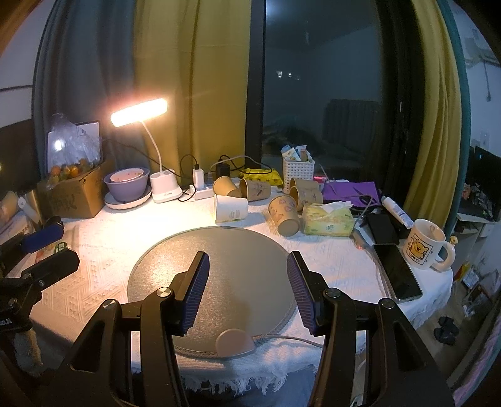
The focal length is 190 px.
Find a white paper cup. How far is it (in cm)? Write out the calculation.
Location: (228, 208)
Edges: (214, 208), (248, 208)
Size in the image = 248 - 214 = 34 px
True size ≈ 8.5 cm
Depth = focal length × true size / size in the image = 190 × 8.5 / 34 = 47.5 cm
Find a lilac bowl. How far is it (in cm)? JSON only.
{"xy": [126, 191], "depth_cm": 51.2}
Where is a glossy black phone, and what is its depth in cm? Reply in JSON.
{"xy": [404, 286], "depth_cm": 25.4}
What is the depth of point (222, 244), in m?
0.409
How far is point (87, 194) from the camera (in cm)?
42.3
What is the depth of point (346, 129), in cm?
80.9
